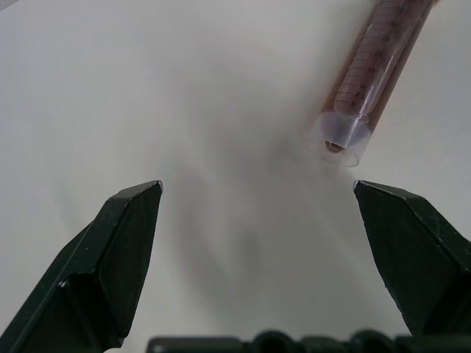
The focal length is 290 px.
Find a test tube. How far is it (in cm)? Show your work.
Position in the image: (337, 135)
Opposite edges: (345, 63), (393, 86)
Size in pixels = sqrt((393 - 345)**2 + (86 - 63)**2) = 53 px
True size ~ 2.6 cm
Distance from the camera = focal length * true size / size in pixels = 290 * 2.6 / 53 = 14.2 cm
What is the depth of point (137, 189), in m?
0.087
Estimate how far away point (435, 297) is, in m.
0.064
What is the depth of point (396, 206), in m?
0.077
